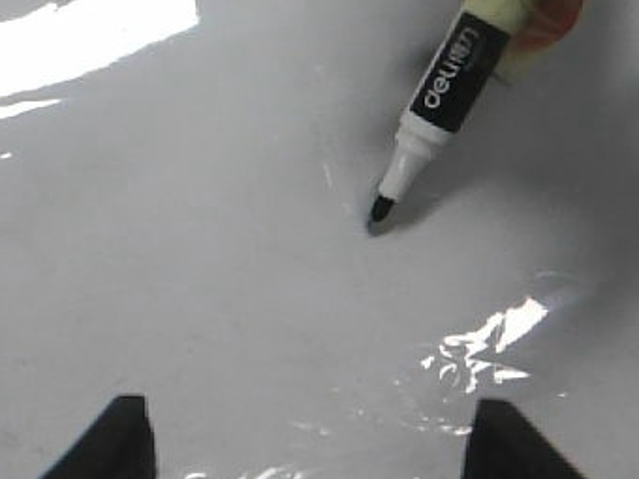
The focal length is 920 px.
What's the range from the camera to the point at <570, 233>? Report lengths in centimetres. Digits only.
27.2

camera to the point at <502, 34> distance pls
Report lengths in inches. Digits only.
9.2

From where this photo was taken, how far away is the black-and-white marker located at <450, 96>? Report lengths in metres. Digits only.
0.239

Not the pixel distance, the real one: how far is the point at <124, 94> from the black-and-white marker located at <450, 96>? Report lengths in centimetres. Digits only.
8.3

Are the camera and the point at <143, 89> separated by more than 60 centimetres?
No

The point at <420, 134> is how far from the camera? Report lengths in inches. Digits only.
9.5

